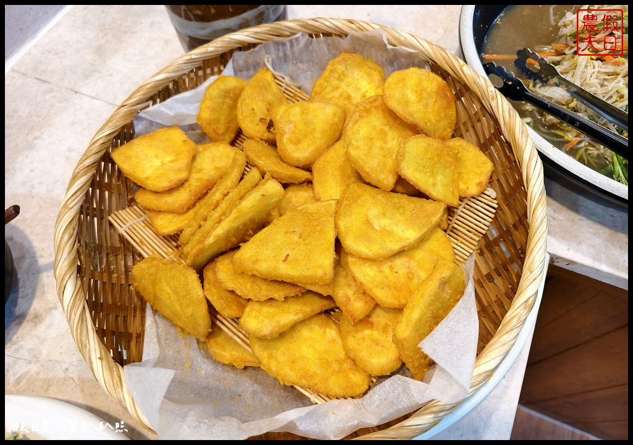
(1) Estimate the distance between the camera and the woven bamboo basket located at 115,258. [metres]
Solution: 0.543 m or so.
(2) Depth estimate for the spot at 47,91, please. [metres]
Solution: 0.705 m.
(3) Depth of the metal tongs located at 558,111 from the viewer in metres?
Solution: Maybe 0.514 m.
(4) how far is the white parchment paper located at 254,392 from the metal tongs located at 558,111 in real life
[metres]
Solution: Around 0.366 m, point to point.
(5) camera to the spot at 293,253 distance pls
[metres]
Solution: Close to 0.470 m.
